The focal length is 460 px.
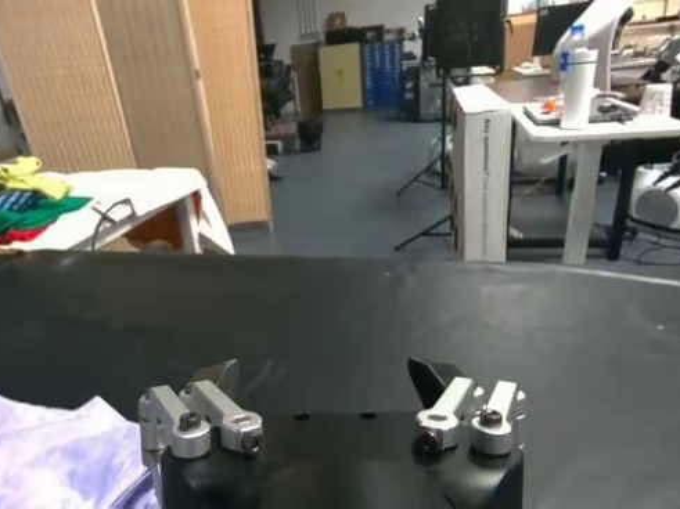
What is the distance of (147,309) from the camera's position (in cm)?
57.5

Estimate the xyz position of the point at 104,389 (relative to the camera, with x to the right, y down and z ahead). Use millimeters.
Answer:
(-235, 135, 435)

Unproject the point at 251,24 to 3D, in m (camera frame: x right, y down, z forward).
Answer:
(-0.494, -1.277, 2.511)

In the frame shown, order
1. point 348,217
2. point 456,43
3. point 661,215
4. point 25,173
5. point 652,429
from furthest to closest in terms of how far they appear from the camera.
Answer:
point 348,217 → point 661,215 → point 456,43 → point 25,173 → point 652,429

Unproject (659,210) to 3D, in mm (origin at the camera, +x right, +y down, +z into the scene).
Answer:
(1614, -219, 2430)

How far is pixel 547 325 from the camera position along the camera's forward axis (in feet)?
1.56

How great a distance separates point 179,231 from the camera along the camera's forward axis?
1368mm

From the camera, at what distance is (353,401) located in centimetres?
39.6

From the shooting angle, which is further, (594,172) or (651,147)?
(651,147)

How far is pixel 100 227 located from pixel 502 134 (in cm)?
100.3

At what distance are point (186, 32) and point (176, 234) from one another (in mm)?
1201

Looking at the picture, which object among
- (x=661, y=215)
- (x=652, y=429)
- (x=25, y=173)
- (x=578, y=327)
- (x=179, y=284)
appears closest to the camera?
(x=652, y=429)

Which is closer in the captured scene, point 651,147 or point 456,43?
point 456,43

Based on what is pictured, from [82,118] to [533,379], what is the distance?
100.64 inches

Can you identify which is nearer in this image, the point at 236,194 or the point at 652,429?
the point at 652,429

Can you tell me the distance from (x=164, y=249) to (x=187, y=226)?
14.0 cm

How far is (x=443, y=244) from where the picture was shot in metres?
2.57

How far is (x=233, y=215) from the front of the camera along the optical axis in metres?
2.81

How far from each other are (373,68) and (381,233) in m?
4.22

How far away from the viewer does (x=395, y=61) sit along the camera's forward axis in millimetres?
6170

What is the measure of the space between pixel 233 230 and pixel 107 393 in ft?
8.65

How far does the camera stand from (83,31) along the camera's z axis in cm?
215.4

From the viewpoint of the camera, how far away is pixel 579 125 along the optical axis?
1.28 meters
